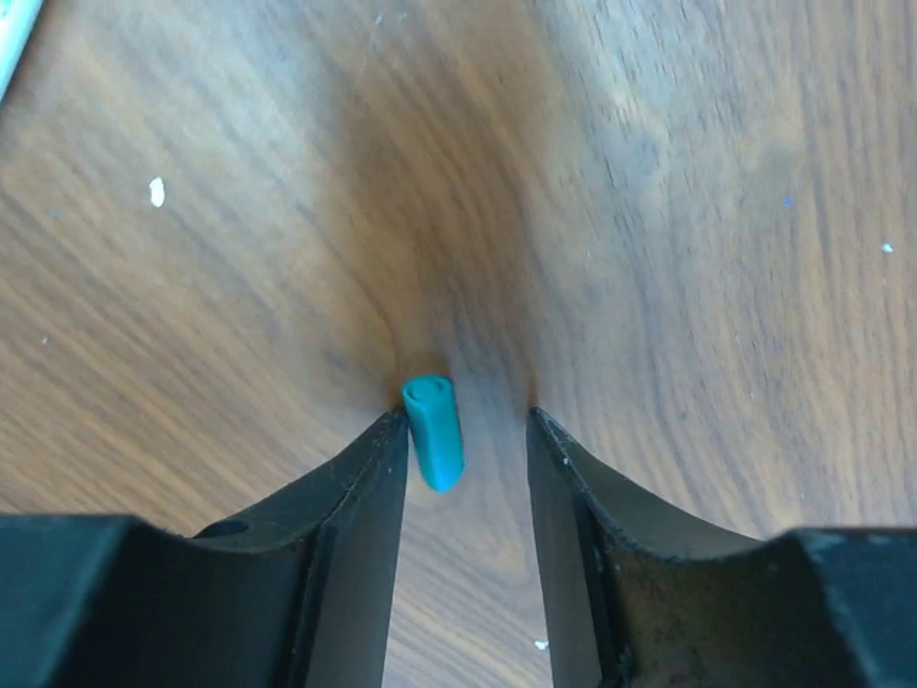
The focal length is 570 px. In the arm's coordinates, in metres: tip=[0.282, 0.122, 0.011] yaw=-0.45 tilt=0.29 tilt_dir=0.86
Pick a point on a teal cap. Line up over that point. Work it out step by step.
Teal cap: at (427, 394)
Going straight down, the gripper lands at: (464, 420)
Error right in the image ~ -0.009 m
Error up in the image ~ 0.012 m
Image right, in the arm's axes = (cos(yaw), sin(yaw)) = (cos(-0.45), sin(-0.45)) = (0.900, -0.435)
Image up, in the arm's axes = (-sin(yaw), cos(yaw)) = (0.435, 0.900)
Move = error right * image right + error up * image up = -0.009 * (0.900, -0.435) + 0.012 * (0.435, 0.900) = (-0.003, 0.015) m
Target = tip + move = (0.282, 0.122) + (-0.003, 0.015) = (0.279, 0.137) m
Distance to move = sqrt((-0.003)**2 + 0.015**2) = 0.015 m
Already lined up (within 0.02 m)? 0.015 < 0.02, so yes
